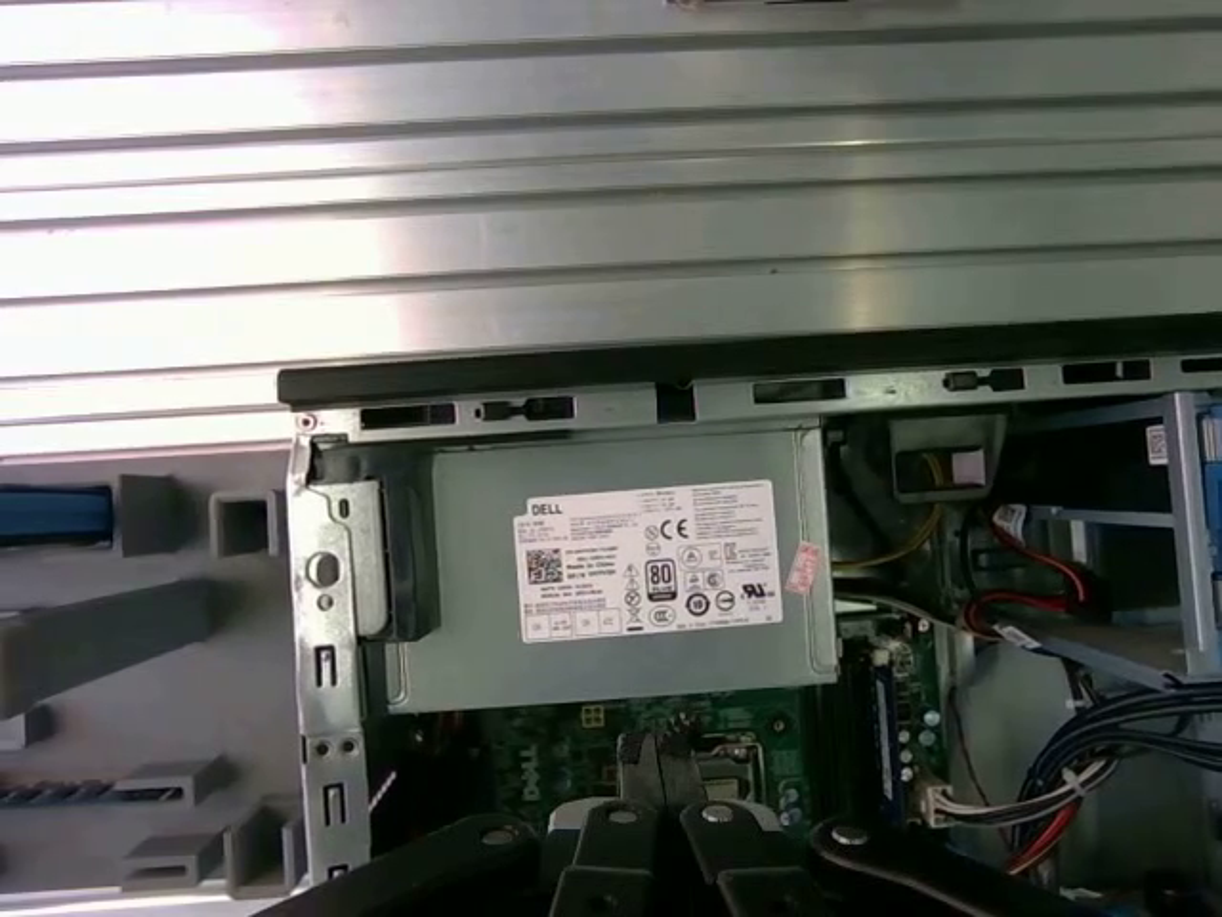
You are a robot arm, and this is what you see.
Find the true width of the power supply. Maybe 7.5 cm.
Which object has the greater depth, the blue disk rail or the power supply? The blue disk rail sits farther back.
how long is the power supply Probably 11.4 cm.
